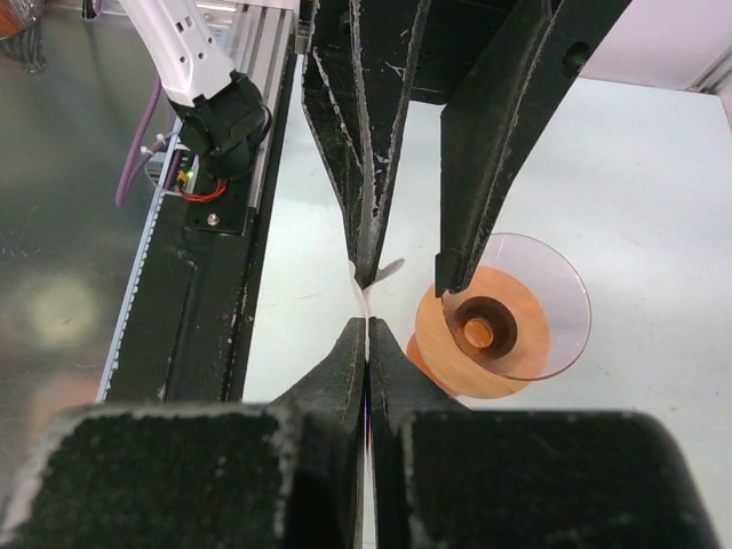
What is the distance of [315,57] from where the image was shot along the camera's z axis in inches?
5.92

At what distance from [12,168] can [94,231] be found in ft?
0.48

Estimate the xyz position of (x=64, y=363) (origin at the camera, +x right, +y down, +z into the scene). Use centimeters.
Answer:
(-33.0, 9.3, 47.7)

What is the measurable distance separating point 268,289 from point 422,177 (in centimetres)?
25.9

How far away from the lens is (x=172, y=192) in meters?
0.57

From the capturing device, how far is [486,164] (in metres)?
0.14

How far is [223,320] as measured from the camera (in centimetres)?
51.1

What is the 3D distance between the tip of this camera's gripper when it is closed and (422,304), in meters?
0.25

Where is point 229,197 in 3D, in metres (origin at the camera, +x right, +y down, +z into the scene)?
(-0.179, -0.101, 0.566)

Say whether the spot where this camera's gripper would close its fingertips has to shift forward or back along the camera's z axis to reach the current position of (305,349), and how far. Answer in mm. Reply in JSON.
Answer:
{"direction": "forward", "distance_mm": 361}

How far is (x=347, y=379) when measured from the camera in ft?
0.31

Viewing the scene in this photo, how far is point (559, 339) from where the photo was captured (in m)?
0.36

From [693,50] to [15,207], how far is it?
3.363 ft

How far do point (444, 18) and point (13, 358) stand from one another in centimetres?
55.2

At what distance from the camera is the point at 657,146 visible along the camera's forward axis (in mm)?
683

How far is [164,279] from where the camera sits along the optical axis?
1.709 feet

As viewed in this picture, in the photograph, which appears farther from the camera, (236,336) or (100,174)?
(100,174)

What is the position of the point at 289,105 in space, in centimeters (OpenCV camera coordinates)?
(-11.7, -24.7, 64.4)

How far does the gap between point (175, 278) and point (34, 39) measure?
0.40 meters

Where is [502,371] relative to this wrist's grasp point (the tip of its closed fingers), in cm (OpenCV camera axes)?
(10.8, 6.0, 21.4)

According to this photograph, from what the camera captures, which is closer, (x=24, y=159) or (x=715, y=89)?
(x=24, y=159)

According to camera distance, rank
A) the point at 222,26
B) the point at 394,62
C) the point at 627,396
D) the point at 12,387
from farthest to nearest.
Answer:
the point at 222,26 > the point at 627,396 > the point at 12,387 > the point at 394,62

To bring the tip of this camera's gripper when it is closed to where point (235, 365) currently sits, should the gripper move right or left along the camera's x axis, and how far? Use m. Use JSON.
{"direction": "left", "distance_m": 0.150}

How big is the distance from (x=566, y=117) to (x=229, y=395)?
0.62 meters

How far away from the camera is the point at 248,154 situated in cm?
56.2

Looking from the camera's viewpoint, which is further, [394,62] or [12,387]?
[12,387]

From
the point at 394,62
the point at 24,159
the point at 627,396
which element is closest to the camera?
the point at 394,62
